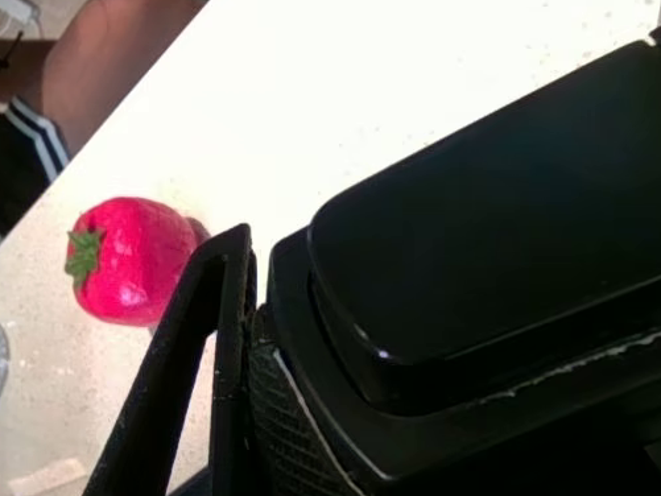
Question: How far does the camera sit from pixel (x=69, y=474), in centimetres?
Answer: 57.6 cm

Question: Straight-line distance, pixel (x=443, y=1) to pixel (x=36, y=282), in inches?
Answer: 15.5 in

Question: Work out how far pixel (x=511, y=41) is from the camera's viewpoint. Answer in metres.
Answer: 0.369 m

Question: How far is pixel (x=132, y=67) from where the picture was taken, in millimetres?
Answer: 1048 mm

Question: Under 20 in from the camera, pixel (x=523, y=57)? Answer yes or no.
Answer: Yes

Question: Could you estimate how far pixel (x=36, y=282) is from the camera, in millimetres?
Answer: 643 mm

